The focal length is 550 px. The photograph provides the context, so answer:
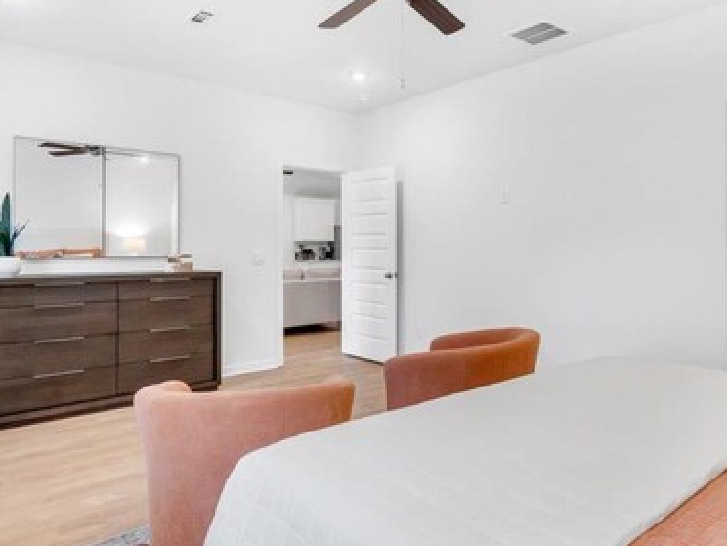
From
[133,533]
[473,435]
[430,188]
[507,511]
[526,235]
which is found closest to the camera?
[507,511]

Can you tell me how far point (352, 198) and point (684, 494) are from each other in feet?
16.1

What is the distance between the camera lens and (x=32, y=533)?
2.46 metres

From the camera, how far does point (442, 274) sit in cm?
514

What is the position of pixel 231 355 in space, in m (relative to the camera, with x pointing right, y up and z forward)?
(-1.19, -0.75, 5.25)

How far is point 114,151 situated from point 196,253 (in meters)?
1.06

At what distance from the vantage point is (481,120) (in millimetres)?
4690

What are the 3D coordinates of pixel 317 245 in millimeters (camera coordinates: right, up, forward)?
(-773, 493, 9789)

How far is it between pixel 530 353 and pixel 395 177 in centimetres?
293

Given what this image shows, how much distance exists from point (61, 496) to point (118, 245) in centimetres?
231

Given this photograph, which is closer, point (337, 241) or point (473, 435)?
point (473, 435)

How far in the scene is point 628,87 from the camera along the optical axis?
365 cm

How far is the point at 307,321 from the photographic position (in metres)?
7.75

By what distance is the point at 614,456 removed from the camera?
1.40 m

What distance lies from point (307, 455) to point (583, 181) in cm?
328

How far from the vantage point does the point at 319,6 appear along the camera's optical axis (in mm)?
3364

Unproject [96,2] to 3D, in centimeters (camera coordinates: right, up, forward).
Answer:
(-160, 163, 340)

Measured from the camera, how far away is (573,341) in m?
4.07

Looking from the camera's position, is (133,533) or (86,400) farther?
(86,400)

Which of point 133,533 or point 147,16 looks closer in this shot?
point 133,533

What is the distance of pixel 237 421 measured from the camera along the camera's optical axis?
1815 mm

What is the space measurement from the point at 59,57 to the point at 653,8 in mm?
4230

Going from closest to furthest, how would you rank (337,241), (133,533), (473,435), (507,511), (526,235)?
(507,511) → (473,435) → (133,533) → (526,235) → (337,241)
